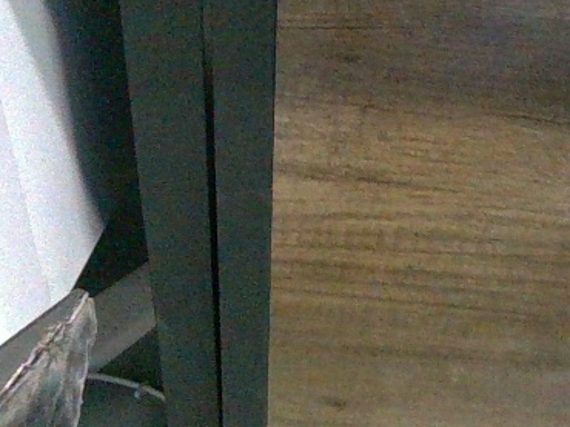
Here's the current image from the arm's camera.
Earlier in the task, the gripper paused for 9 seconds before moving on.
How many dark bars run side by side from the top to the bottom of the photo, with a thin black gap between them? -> There are two dark bars.
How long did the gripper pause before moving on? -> 9 seconds
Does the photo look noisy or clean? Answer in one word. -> Noisy
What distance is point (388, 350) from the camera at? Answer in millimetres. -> About 372 mm.
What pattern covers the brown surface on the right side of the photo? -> Streaky wood grain
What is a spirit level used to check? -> A spirit level is used to check whether a surface is horizontal or vertical.
